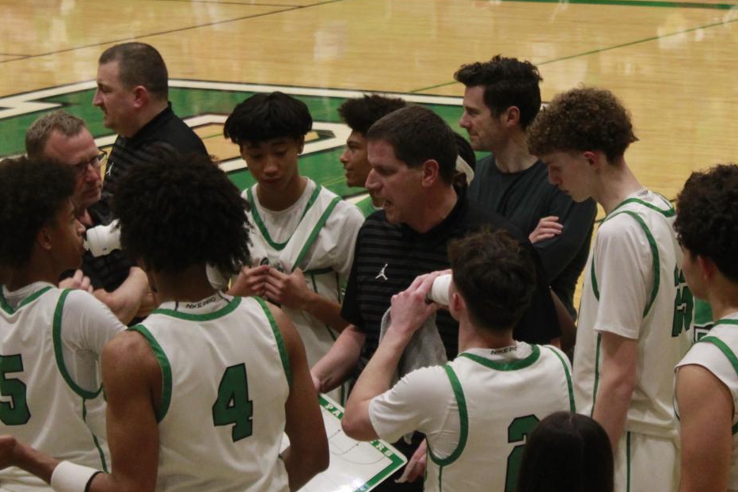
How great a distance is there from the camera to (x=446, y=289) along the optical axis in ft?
12.0

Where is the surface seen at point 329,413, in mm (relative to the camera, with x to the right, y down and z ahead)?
(-86, 365, 3955)

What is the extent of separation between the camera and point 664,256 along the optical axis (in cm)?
375

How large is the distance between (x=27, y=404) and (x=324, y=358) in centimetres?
88

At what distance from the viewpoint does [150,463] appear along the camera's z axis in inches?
131

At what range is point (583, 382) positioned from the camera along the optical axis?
378 cm

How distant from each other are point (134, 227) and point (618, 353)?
1023 mm

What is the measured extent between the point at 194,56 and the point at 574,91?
9553 millimetres

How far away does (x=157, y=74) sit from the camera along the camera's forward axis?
5.19 m

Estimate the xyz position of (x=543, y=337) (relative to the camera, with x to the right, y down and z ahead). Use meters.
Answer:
(0.39, 0.21, 4.06)

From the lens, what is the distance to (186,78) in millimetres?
12492

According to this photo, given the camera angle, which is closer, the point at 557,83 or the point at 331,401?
the point at 331,401

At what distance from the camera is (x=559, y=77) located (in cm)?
1174

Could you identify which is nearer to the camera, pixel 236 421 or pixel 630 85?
pixel 236 421

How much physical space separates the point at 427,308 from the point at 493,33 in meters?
10.1

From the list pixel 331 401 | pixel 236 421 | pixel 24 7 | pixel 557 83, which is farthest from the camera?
pixel 24 7

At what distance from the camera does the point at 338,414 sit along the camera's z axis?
3.94 meters

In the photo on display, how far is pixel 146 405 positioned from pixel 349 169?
4.64ft

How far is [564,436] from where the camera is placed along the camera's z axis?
8.98 feet

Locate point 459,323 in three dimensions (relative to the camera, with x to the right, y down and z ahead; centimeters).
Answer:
(18, 16, 364)

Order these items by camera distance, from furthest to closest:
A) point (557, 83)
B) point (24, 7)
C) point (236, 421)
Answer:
point (24, 7)
point (557, 83)
point (236, 421)

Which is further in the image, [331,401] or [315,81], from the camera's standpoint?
[315,81]

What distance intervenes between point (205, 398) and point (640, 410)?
1.00 metres
